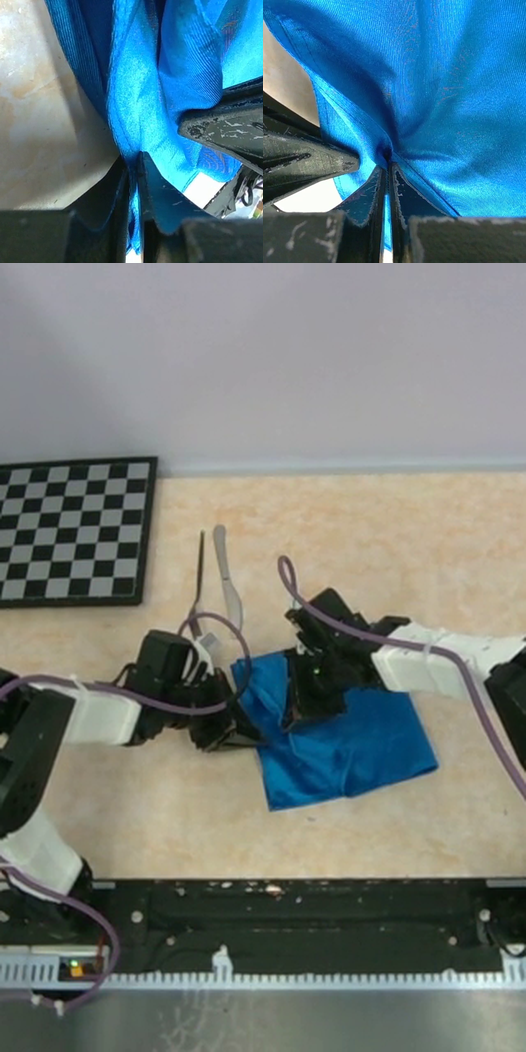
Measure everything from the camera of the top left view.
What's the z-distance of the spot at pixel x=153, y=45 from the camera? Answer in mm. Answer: Close to 118 millimeters.
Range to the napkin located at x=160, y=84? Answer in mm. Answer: 134 millimeters or so.
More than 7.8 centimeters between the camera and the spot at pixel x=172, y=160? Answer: Yep
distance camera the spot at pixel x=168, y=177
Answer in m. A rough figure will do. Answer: Roughly 0.11 meters.
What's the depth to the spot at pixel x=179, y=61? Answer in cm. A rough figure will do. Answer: About 12 centimeters.
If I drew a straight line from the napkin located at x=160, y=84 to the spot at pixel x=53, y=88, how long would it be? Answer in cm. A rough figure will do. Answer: It comes to 5 centimeters.
